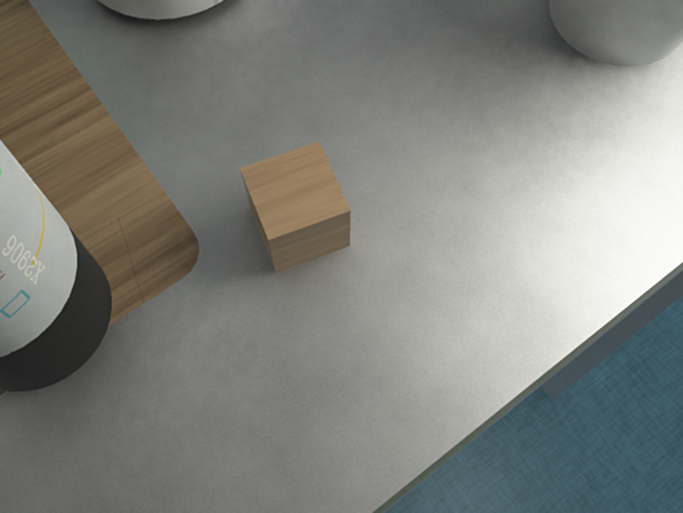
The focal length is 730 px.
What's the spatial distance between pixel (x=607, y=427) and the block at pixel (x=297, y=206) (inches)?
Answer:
About 40.4 inches.
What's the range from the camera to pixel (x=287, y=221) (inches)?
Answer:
About 10.1 inches.
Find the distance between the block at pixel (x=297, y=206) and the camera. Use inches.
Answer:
About 10.2 inches.
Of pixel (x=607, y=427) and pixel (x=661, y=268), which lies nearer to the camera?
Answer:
Pixel (x=661, y=268).
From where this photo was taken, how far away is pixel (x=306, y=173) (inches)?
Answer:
About 10.4 inches.
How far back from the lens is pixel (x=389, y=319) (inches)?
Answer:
About 10.8 inches.
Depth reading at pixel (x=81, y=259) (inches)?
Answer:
About 9.7 inches.
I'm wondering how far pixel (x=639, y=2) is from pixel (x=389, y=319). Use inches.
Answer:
About 6.0 inches.
